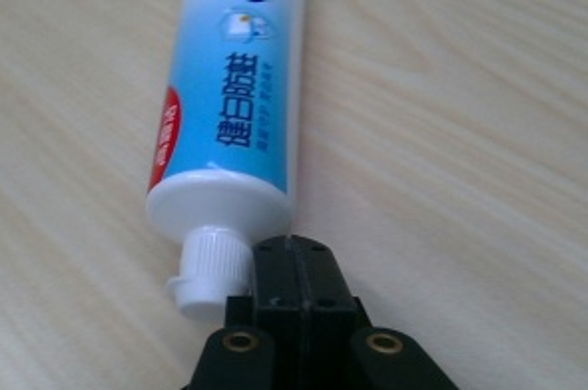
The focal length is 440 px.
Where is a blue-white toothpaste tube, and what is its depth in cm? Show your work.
Location: (220, 201)
Edges: (154, 155), (296, 162)
Size in pixels = √((296 − 154)² + (162 − 155)²) = 142 px
Physical size ≈ 3.9 cm
Depth = focal length × physical size / size in pixels = 440 × 3.9 / 142 = 12.1 cm
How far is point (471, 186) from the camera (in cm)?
13.3
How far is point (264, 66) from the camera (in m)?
0.125
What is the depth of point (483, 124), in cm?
14.3
